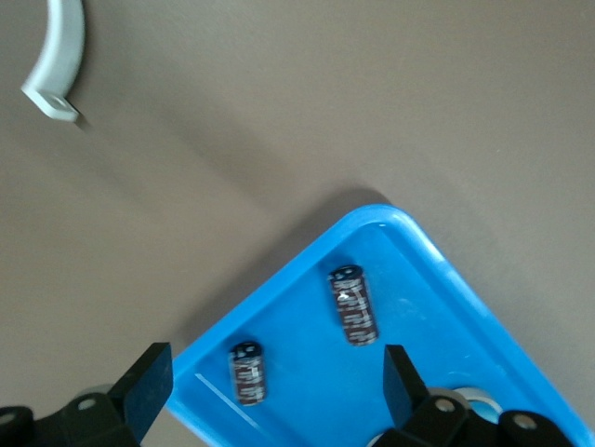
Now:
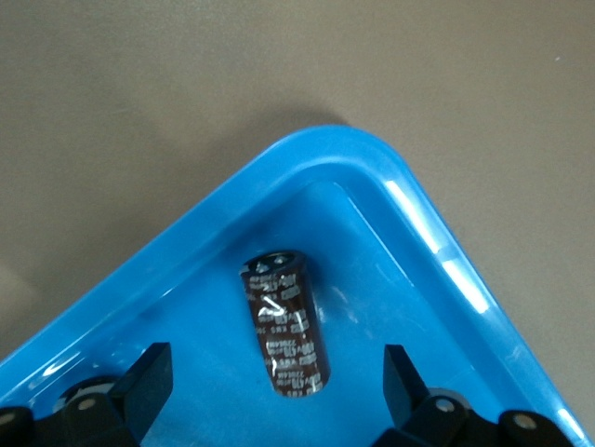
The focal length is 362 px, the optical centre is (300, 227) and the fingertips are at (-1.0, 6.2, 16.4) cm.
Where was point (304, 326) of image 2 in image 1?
[365, 306]
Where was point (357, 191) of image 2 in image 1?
[390, 233]
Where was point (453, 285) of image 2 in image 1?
[451, 286]
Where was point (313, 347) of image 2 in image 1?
[370, 317]
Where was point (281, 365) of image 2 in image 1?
[352, 328]
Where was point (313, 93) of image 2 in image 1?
[361, 180]
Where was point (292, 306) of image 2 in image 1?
[357, 296]
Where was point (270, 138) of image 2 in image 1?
[341, 211]
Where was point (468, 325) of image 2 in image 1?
[468, 316]
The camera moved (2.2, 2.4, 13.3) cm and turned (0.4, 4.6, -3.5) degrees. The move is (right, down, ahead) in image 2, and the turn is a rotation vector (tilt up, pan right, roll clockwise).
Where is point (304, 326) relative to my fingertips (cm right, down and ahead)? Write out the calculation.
Same point in image 1: (365, 306)
Lens distortion: small
Without the rotation = (365, 306) rotated by (-0.4, -4.6, 3.5) degrees = (331, 311)
Shift in x = 331 - 304 = 27 px
Pixels from centre = 331 - 300 = 31 px
Depth = (focal length * move right - pixels from centre * move ahead) / shift = (362 * 2.2 - 31 * 13.3) / 27 = (796.4 - 412.3) / 27 = 384.1 / 27 = 14.2 cm
Right of the camera = (x - centre x) * depth / focal length = (304 - 300) * 14.2 / 362 = 0.2 cm
Down from the camera = (y - centre y) * depth / focal length = (326 - 227) * 14.2 / 362 = 3.9 cm
From the fingertips = (right, down, depth) - fingertips = (0.2, 3.9, 14.2) - (-1.0, 6.2, 16.4) = (1.2, -2.3, -2.2) cm
Would closing now pinch that exact spot? no
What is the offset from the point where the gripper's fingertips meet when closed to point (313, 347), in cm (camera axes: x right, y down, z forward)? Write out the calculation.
Same point in image 1: (370, 317)
Lens distortion: small, but the point shifts too little to triangulate reliably
Depth by eye ≈ 15.5 cm
Right of the camera = (x - centre x) * depth / focal length = (313 - 300) * 15.5 / 362 = 0.6 cm
Down from the camera = (y - centre y) * depth / focal length = (347 - 227) * 15.5 / 362 = 5.1 cm
From the fingertips = (right, down, depth) - fingertips = (0.6, 5.1, 15.5) - (-1.0, 6.2, 16.4) = (1.6, -1.1, -0.9) cm
Would closing now pinch that exact spot? maybe
